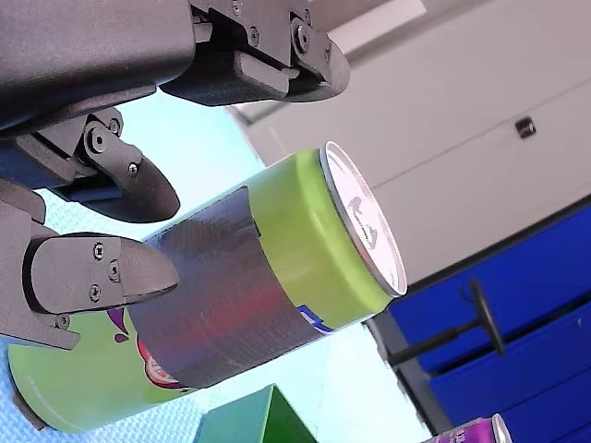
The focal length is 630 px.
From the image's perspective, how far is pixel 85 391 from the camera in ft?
0.651

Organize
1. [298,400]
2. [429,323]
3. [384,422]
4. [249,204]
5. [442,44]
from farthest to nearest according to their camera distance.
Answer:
[429,323] → [442,44] → [384,422] → [298,400] → [249,204]

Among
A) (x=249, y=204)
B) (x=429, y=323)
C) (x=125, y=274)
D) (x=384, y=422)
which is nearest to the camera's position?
(x=125, y=274)

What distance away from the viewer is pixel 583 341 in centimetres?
239.7

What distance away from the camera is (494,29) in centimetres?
204.1

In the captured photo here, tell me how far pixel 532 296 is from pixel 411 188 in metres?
0.718

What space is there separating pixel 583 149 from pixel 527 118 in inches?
11.22

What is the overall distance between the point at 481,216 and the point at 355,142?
58.3 cm

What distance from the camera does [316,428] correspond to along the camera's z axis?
1.442 ft

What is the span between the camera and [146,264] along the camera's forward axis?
0.492ft

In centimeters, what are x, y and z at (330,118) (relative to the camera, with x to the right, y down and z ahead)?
(29.9, -50.6, 229.4)

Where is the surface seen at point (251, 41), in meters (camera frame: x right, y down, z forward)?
(0.000, -0.042, 0.119)

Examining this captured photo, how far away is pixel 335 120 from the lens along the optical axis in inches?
90.22

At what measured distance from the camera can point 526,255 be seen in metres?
2.301

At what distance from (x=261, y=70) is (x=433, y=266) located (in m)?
2.399

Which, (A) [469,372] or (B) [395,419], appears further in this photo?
(A) [469,372]

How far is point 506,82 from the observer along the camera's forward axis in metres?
2.102

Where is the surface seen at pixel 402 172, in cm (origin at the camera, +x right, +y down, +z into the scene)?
(57.7, -30.7, 230.5)

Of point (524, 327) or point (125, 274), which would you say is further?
point (524, 327)

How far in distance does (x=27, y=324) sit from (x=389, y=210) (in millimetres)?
2342

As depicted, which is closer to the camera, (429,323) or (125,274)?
(125,274)

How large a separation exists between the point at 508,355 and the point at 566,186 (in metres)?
0.802

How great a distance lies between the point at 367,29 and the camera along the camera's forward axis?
226.8 centimetres
